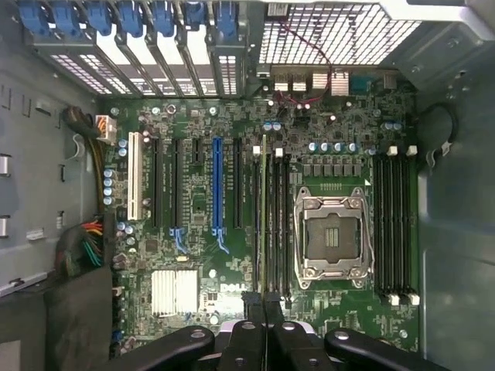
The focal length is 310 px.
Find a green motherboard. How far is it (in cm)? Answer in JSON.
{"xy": [226, 168], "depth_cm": 31.2}
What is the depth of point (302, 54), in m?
0.260
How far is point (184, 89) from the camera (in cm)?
29.0
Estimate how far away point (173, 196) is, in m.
0.303
